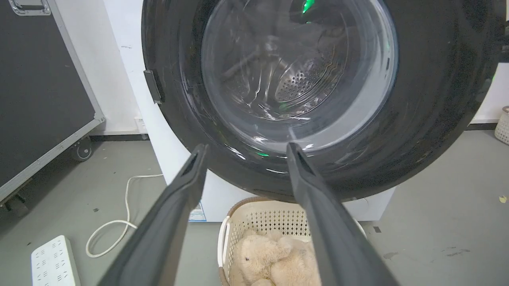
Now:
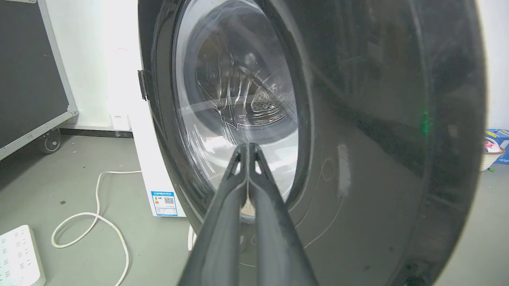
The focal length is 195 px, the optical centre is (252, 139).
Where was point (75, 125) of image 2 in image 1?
[104, 132]
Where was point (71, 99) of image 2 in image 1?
[97, 106]
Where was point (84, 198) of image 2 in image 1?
[115, 205]
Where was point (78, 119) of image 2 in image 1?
[106, 126]
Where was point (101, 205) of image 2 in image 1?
[132, 211]
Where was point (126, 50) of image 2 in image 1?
[129, 48]
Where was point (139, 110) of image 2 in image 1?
[154, 112]
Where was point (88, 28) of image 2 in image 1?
[102, 33]
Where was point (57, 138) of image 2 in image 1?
[88, 146]
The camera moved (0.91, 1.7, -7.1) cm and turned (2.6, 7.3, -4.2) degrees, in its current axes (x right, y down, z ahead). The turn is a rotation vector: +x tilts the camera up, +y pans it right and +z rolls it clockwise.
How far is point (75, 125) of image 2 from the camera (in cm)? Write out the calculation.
Match in image 1: (104, 132)
Lens distortion: too large to triangulate
Depth ≈ 109.0 cm
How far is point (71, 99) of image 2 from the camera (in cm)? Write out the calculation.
Match in image 1: (97, 106)
Lens distortion: too large to triangulate
Depth ≈ 100.0 cm
